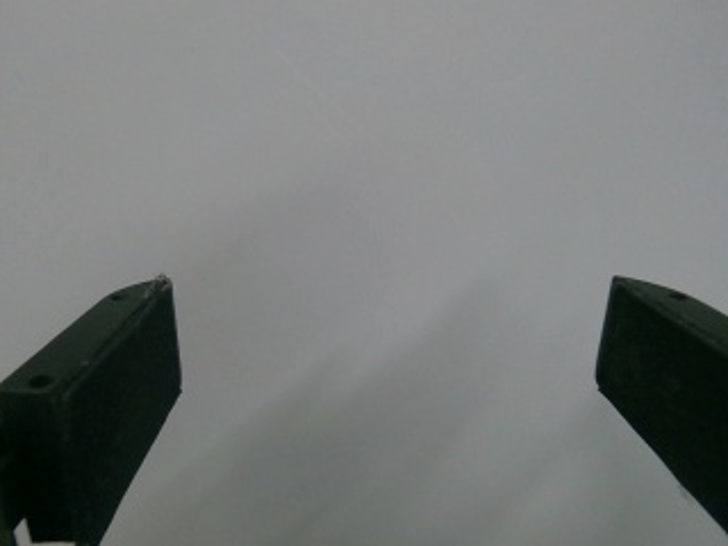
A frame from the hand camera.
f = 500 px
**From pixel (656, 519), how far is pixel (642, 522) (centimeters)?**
Between pixel (656, 519) and pixel (642, 522), the distance is 0.3 centimeters.

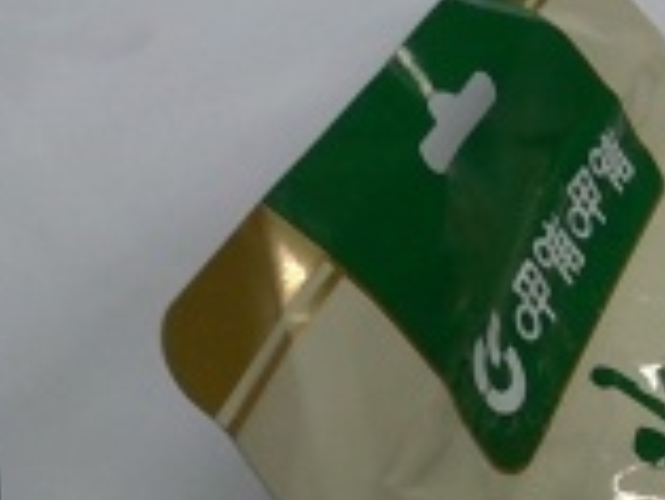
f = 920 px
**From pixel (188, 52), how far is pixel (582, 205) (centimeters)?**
Between pixel (188, 52) and pixel (582, 205), the distance is 9.4 centimeters.

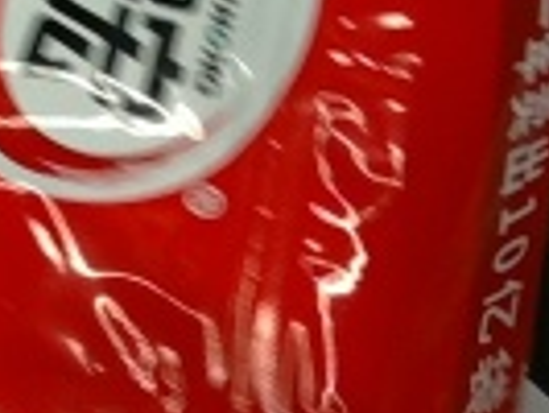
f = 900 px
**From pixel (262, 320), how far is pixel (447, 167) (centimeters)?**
Between pixel (262, 320) and pixel (447, 167), the distance is 3.4 centimeters.

